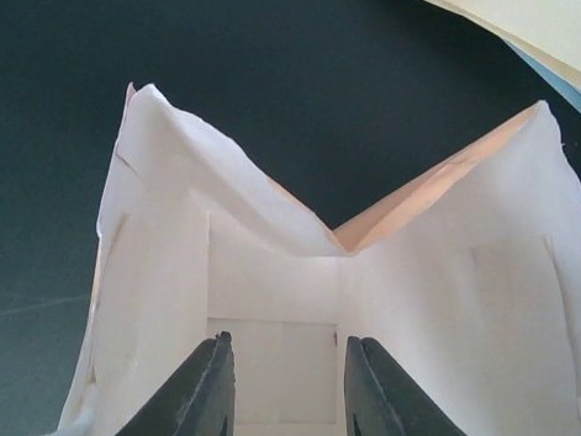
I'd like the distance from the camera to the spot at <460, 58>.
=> 40.9 cm
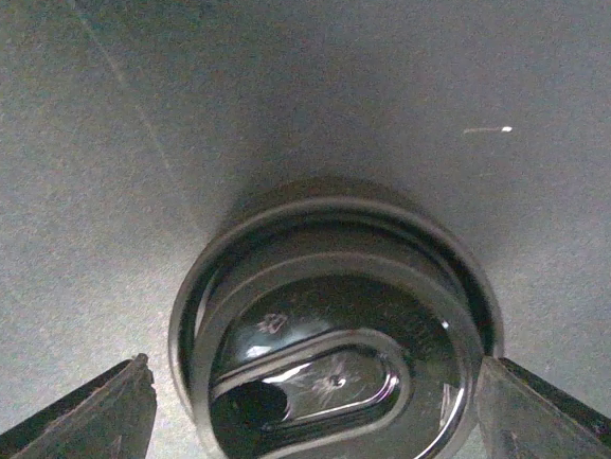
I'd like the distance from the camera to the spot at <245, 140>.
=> 12.3 cm
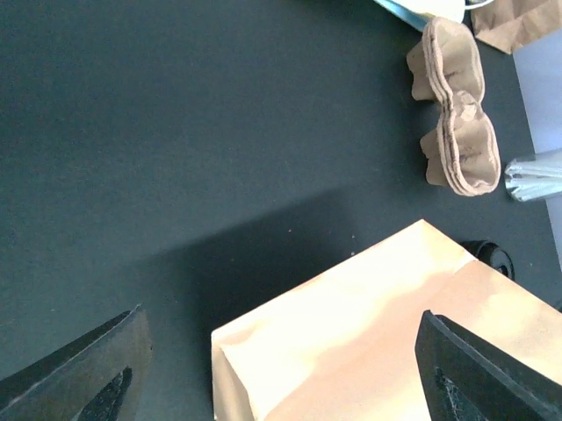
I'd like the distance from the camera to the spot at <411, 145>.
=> 42.5 cm
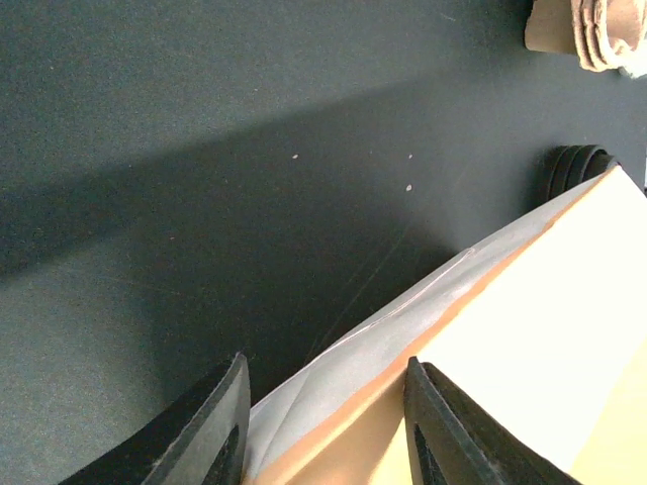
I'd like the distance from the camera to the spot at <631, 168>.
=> 50.5 cm
